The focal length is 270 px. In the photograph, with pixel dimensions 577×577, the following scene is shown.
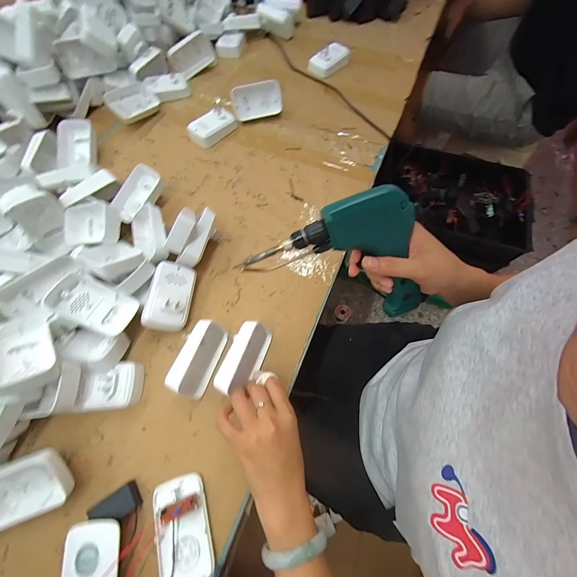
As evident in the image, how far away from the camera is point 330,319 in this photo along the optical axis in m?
1.147

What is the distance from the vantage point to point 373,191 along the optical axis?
0.265 meters

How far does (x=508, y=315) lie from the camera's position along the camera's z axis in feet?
0.805

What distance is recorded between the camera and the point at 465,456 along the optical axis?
21.1 centimetres

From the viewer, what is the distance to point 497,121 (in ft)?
2.938

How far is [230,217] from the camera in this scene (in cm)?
48.0

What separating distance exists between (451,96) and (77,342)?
1188 mm

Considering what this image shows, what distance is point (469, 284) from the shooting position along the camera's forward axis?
0.311 m

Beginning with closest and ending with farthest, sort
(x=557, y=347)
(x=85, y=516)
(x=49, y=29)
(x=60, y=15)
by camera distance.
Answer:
(x=557, y=347)
(x=85, y=516)
(x=49, y=29)
(x=60, y=15)

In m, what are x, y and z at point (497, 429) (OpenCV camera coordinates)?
(0.152, 0.103, 0.198)

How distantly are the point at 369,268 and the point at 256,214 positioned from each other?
259mm

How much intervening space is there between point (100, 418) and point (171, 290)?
0.609ft

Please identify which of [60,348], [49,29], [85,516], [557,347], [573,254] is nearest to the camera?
[557,347]

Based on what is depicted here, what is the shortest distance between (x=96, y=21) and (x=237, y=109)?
291 mm

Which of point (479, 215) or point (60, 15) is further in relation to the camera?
point (479, 215)

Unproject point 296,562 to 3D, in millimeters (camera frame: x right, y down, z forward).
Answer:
(7, 244, 243)

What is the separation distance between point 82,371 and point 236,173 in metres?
0.399

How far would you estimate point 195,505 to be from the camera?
11.78 inches

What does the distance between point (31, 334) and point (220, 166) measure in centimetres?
39.1

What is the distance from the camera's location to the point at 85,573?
270 mm

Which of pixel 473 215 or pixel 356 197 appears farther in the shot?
pixel 473 215

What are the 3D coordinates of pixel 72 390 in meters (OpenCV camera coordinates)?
(-0.261, 0.123, 0.331)
